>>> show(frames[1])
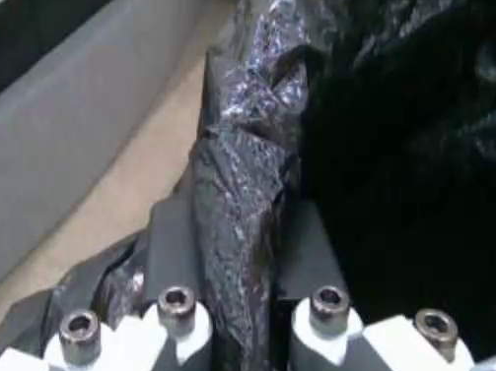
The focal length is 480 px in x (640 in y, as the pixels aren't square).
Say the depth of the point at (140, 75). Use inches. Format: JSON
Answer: {"value_in": 36.0}
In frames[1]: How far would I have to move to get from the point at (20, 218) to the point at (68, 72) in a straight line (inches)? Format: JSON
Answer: {"value_in": 7.2}
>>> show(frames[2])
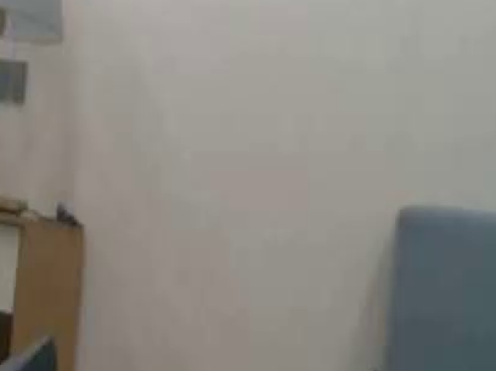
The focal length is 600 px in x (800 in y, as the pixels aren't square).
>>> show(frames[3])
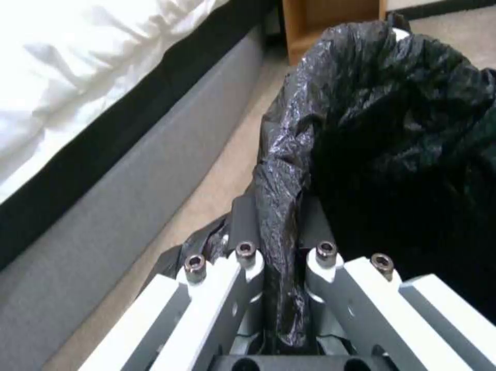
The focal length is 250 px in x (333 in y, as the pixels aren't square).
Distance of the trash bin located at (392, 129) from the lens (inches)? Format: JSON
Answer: {"value_in": 6.4}
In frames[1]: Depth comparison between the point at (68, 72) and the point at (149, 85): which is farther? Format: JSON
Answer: {"value": "point at (149, 85)"}
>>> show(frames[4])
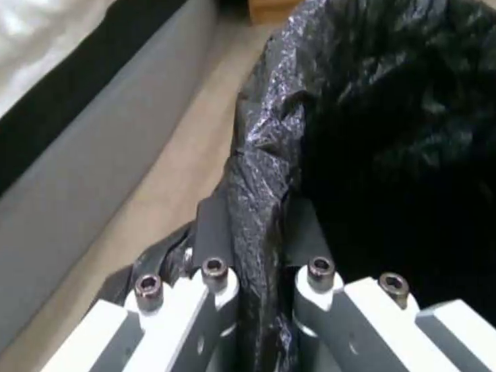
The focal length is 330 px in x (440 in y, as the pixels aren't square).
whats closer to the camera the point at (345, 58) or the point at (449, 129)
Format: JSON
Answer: {"value": "point at (345, 58)"}
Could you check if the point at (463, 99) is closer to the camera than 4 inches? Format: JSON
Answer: {"value": false}
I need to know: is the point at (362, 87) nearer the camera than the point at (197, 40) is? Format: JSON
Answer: {"value": true}
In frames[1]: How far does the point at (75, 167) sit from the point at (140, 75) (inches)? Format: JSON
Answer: {"value_in": 8.8}
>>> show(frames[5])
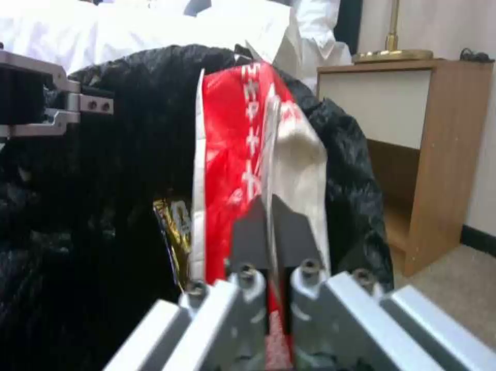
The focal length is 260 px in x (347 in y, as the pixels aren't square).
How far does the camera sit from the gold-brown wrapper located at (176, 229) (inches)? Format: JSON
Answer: {"value_in": 11.3}
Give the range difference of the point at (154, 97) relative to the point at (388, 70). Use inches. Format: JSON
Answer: {"value_in": -17.3}
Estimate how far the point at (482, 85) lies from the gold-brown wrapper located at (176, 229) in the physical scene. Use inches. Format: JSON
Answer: {"value_in": 35.2}
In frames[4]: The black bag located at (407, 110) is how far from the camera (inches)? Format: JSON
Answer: {"value_in": 6.8}
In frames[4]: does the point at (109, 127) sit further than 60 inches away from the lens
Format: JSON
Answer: {"value": false}
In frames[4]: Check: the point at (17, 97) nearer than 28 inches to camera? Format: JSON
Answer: {"value": true}
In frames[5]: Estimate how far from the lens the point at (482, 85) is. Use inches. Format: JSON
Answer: {"value_in": 28.1}
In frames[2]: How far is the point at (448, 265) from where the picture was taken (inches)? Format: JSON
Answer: {"value_in": 52.2}
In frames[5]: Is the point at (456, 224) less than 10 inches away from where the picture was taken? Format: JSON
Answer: {"value": false}
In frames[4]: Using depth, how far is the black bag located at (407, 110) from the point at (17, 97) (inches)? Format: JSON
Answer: {"value_in": 20.2}
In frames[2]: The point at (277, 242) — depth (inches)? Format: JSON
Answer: {"value_in": 61.3}
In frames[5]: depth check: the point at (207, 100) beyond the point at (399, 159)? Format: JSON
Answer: {"value": false}
